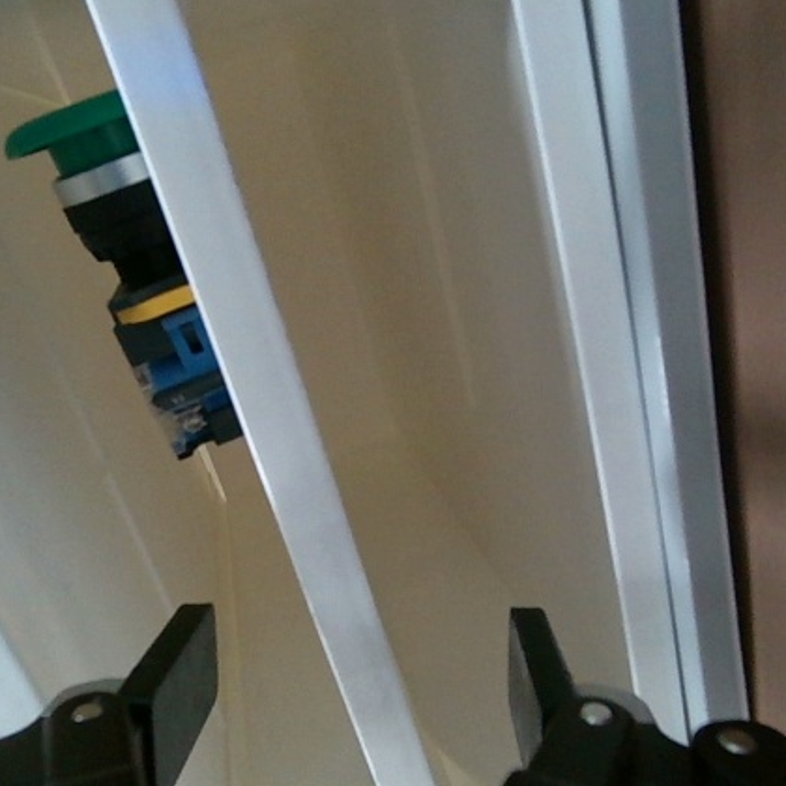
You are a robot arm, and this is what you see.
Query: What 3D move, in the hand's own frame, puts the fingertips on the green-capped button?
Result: 54 millimetres left; 114 millimetres up; 9 millimetres back.
